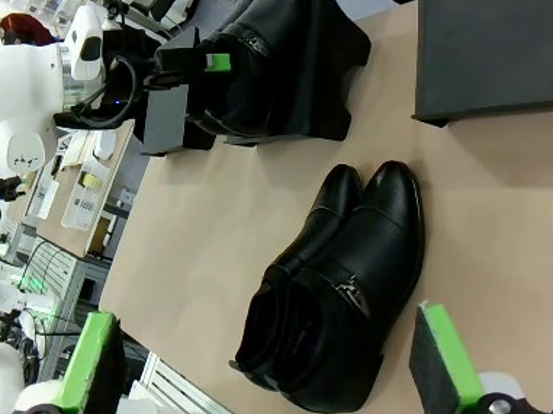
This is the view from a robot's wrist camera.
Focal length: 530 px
the spot at pixel (412,225) vs the spot at pixel (89,228) closest: The spot at pixel (412,225)
camera-nearest of the spot at pixel (486,86) and the spot at pixel (48,256): The spot at pixel (486,86)
estimated depth of the spot at pixel (470,286): 18.3 inches
the spot at pixel (530,352) vs the spot at pixel (31,333) closest: The spot at pixel (530,352)
the spot at pixel (89,228) to the spot at pixel (31,333) straight line: 21.3 inches
